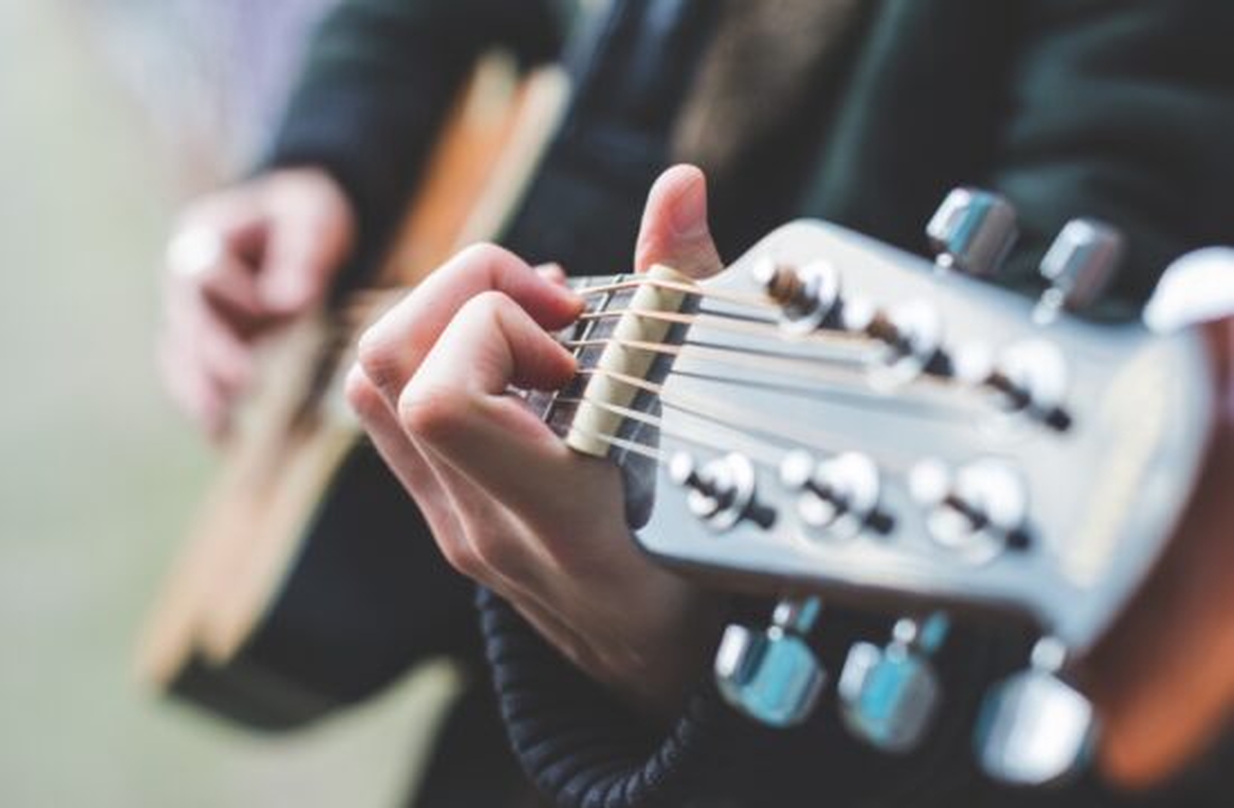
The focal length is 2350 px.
will need to grip the guitar tuning peg at column 1035, row 723, how wide is it
In cm, please. ~2.2 centimeters
The length of the white guitar nut is what in cm? ~4.5 centimeters
What depth would a depth sensor at the camera report for the white guitar nut in cm? ~51.6 centimeters
Estimate, in the real 3D scene, the distance from the white guitar nut at column 624, row 362 to the guitar tuning peg at column 1035, row 723. In cm, please. ~12.4 centimeters
Compute the depth of the guitar tuning peg at column 1035, row 723 in camera coordinates. In cm, please. ~45.0 centimeters
